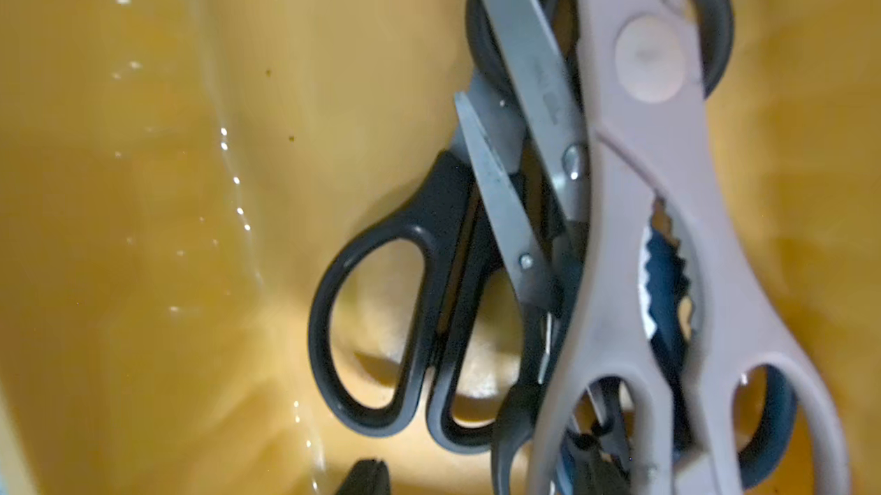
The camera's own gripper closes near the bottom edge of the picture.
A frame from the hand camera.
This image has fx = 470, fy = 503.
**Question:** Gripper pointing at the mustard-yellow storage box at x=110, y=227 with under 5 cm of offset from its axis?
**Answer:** No.

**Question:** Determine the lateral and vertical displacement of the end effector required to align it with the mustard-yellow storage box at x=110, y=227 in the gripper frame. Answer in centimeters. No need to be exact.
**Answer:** Move 8 cm left and 4 cm up.

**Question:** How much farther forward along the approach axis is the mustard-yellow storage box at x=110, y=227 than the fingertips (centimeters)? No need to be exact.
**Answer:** Still 3 cm.

